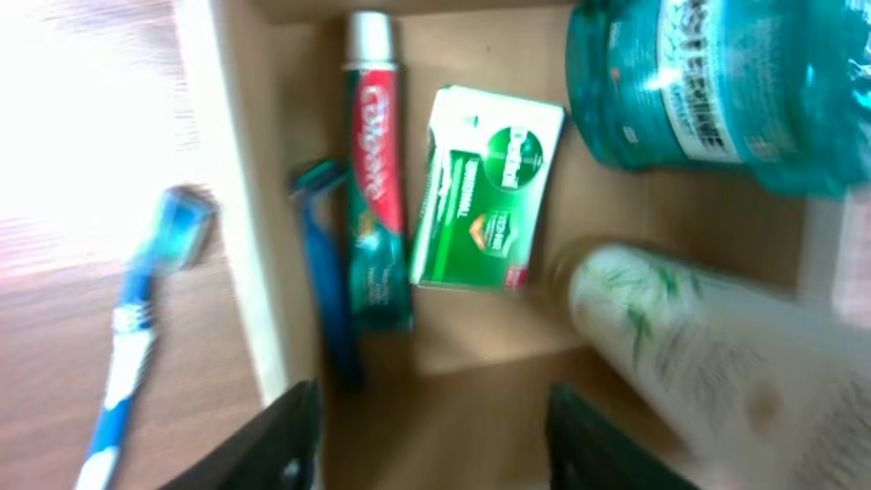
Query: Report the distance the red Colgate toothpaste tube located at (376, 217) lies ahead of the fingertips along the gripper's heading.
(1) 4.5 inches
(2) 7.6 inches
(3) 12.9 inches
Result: 1
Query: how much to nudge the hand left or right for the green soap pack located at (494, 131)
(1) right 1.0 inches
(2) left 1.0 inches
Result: 1
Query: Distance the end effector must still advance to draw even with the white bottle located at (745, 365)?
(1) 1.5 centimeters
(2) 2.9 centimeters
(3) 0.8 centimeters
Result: 2
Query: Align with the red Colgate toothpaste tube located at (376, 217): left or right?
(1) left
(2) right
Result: 1
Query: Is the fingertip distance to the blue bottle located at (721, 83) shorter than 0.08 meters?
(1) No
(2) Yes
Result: 1
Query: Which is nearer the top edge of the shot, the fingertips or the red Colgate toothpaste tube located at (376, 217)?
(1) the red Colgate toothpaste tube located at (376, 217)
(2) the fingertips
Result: 1
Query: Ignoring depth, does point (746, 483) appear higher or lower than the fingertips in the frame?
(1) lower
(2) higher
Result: 1
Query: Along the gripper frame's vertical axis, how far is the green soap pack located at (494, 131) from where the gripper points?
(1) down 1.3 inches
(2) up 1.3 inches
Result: 2
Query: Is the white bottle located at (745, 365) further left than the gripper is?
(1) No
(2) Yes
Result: 1
